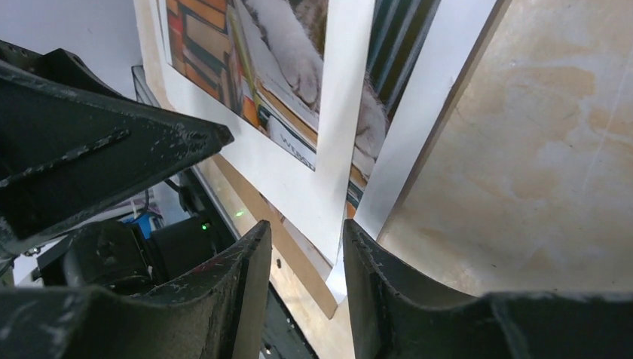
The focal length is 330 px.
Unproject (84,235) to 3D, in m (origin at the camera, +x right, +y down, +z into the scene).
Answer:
(-0.209, 0.051, 0.290)

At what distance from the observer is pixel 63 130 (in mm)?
123

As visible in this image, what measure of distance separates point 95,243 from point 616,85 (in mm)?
348

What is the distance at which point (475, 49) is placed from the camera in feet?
0.308

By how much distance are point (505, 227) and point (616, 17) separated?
0.060 meters

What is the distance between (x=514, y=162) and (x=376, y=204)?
0.203 feet

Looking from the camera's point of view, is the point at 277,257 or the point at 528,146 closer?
the point at 528,146

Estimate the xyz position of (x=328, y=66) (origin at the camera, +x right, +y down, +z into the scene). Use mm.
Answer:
(5, -50, 144)

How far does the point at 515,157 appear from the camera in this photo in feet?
0.311

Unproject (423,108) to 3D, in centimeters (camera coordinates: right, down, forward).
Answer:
(3.7, -2.5, 11.2)

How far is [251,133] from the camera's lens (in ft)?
0.744

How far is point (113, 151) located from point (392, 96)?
111 millimetres

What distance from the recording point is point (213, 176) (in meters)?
0.329

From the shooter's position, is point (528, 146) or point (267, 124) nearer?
point (528, 146)

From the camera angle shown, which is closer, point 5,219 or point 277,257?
point 5,219

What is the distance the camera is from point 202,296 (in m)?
0.066

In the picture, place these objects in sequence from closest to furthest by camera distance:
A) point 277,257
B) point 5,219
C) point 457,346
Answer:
point 457,346 → point 5,219 → point 277,257

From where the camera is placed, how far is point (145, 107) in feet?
0.429

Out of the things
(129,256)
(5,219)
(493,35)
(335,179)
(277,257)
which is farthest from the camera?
(129,256)

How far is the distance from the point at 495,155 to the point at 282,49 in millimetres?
116

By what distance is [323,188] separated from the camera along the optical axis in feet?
0.576

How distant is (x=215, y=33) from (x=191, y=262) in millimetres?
220

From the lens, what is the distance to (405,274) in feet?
0.278
